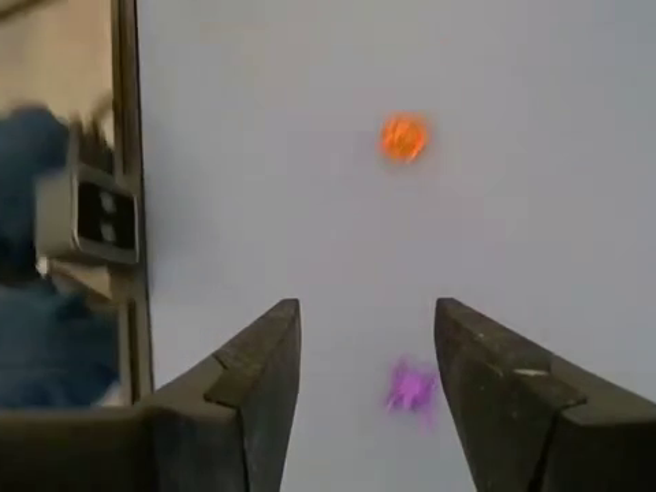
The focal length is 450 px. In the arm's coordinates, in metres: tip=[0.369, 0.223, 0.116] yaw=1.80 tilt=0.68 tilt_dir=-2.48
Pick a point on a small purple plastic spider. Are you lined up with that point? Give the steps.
Small purple plastic spider: pixel (414, 381)
Where the gripper would land if lowered vertically: (426, 339)
Offset right in the image ≈ -0.007 m
Offset up in the image ≈ -0.020 m
Image right, in the arm's axes = (cos(yaw), sin(yaw)) = (cos(1.80), sin(1.80)) = (-0.227, 0.974)
Image up, in the arm's axes = (-sin(yaw), cos(yaw)) = (-0.974, -0.227)
Move = offset right · image right + offset up · image up = -0.007 · (-0.227, 0.974) + (-0.020) · (-0.974, -0.227) = (0.021, -0.002) m
Target = tip + move = (0.369, 0.223) + (0.021, -0.002) = (0.390, 0.221) m
Length of the move = √(0.021² + (-0.002)²) = 0.021 m
Lined up (within 0.02 m)? 0.021 ≥ 0.02, so no
